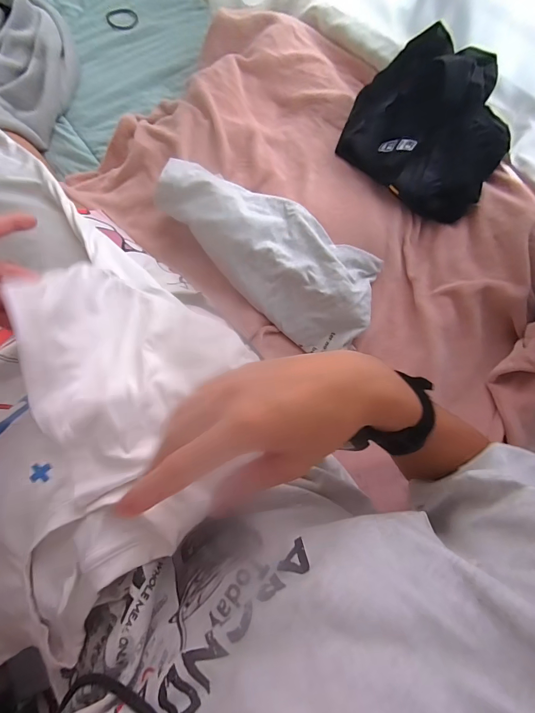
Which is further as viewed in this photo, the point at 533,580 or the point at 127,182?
the point at 127,182

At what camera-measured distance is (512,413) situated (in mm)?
452

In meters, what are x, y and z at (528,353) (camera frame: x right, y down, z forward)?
(0.352, -0.004, 0.458)

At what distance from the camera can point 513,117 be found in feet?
1.792

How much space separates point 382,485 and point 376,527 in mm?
270

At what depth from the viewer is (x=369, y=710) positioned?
0.140m

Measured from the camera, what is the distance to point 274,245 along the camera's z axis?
0.468 m

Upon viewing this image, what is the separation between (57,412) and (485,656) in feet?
1.018

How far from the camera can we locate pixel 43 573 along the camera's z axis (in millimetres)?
279

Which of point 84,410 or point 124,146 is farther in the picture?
point 124,146

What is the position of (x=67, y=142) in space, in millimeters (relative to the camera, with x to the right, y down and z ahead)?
(-366, -393, 621)

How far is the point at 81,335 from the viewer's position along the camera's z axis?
12.22 inches

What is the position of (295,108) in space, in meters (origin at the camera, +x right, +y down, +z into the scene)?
(0.049, -0.430, 0.587)

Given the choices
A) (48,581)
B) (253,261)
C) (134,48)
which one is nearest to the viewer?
(48,581)

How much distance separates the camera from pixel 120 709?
7.69 inches

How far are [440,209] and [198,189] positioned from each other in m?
0.371

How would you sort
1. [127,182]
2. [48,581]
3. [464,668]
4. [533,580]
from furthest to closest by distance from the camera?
[127,182]
[48,581]
[533,580]
[464,668]

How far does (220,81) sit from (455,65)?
13.74 inches

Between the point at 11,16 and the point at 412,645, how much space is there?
107.3 centimetres

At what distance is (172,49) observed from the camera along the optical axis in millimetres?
696

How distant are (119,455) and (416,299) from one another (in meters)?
0.460

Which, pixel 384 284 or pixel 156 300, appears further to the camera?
pixel 384 284

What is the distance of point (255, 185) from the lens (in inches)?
20.72
